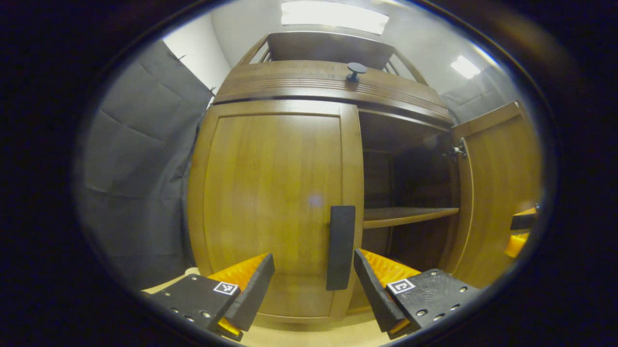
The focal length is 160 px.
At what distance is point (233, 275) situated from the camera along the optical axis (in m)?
0.076

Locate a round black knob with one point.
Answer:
(356, 71)

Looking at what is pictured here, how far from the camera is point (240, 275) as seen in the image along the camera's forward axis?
0.078 metres
